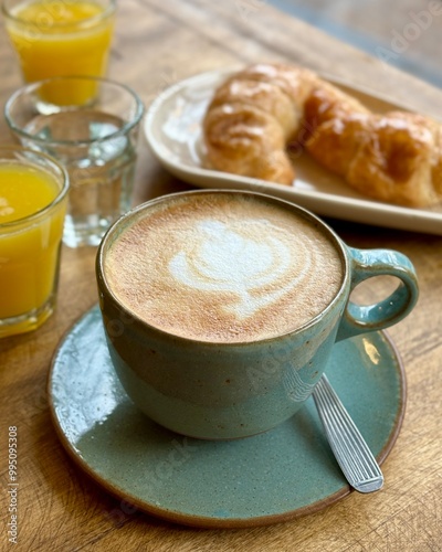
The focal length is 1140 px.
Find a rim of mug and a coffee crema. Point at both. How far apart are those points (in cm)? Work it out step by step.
Rim of mug: at (217, 190), depth ≈ 50.4 cm
Coffee crema: at (223, 267), depth ≈ 46.5 cm
Gap in the image plane ≈ 3.5 cm
Depth gap = 50.4 - 46.5 = 3.9 cm
Total distance = sqrt(gap in the image plane^2 + depth gap^2) = sqrt(3.5^2 + 3.9^2) = 5.2 cm
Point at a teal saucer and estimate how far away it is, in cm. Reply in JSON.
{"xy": [218, 466], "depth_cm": 46.0}
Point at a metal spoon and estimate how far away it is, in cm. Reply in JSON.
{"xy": [347, 441], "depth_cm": 46.6}
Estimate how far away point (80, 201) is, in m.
0.624
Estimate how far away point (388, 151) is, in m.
0.659
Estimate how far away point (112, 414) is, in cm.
48.2
